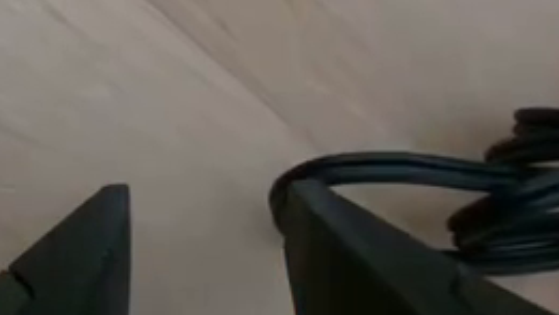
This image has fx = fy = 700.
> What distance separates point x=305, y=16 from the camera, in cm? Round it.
approximately 14 cm
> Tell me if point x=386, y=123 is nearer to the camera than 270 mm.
yes
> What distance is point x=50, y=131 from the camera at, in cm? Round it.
approximately 11 cm
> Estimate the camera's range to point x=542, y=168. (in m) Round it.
approximately 0.14 m
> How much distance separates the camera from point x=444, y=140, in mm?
approximately 154 mm
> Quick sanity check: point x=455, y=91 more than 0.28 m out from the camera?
no
